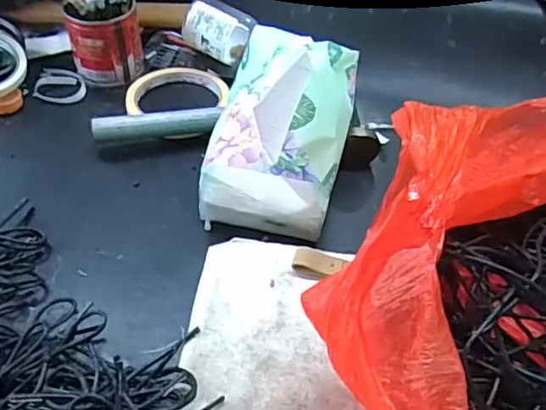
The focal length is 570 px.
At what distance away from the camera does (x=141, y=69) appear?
55.6 centimetres

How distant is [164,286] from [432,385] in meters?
0.201

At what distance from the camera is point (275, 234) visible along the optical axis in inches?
16.49

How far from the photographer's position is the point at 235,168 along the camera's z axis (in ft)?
1.248

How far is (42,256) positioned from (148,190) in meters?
0.097

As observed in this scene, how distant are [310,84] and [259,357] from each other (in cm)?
18.6

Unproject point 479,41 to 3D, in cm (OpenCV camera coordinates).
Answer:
(20.0, -15.9, 55.1)

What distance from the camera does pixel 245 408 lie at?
0.304m

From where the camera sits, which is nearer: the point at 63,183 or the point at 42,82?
the point at 63,183

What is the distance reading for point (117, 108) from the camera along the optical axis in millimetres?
525

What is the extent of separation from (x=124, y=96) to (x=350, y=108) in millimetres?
216

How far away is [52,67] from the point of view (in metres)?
0.556

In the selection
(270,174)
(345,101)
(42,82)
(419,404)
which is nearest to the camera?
(419,404)

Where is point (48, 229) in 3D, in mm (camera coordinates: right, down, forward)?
(-165, 18, 420)

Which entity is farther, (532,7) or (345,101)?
(532,7)

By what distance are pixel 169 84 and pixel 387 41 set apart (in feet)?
0.713

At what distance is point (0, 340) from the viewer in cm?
34.1

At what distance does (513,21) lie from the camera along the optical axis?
54.9cm

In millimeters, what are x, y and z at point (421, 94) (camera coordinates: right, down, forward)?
(146, -108, 558)

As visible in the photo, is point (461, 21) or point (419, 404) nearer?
point (419, 404)

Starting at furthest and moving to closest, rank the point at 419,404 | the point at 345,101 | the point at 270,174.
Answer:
the point at 345,101 → the point at 270,174 → the point at 419,404

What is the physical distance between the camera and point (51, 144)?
486mm

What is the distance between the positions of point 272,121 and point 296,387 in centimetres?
16.6
